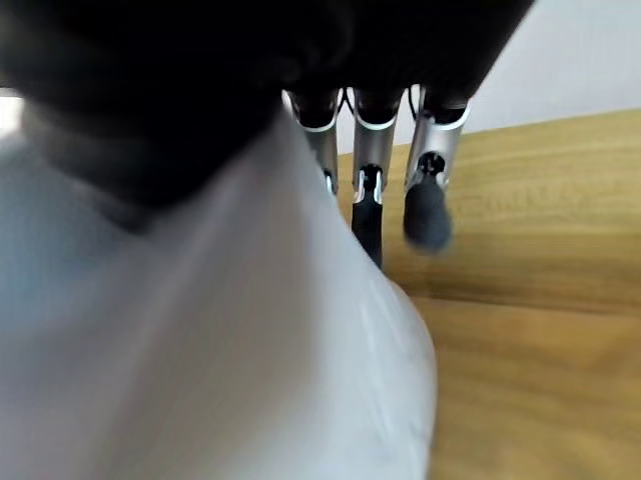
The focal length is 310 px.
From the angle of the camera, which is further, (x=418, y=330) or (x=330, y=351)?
(x=418, y=330)

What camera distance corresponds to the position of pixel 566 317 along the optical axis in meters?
0.079

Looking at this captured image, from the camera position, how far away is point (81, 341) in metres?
0.050

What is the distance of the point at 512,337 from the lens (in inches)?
3.17

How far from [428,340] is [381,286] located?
29 millimetres

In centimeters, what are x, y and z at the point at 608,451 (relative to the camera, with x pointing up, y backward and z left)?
(-5.4, -8.4, -8.3)

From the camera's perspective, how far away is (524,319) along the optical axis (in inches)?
3.25

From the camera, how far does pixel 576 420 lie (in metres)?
0.070

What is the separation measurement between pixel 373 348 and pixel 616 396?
0.064m

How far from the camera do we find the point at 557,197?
0.129m

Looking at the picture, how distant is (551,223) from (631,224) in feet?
0.079

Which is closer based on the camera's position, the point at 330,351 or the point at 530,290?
the point at 330,351

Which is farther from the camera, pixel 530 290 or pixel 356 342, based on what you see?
pixel 530 290

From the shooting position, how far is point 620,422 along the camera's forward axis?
82 millimetres

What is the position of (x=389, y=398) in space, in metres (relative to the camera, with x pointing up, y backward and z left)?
(-0.032, -0.070, -0.018)

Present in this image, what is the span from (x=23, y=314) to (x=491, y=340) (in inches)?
3.92

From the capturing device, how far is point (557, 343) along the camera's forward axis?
0.247 ft

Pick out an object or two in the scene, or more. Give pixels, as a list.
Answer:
- white slipper (250,350)
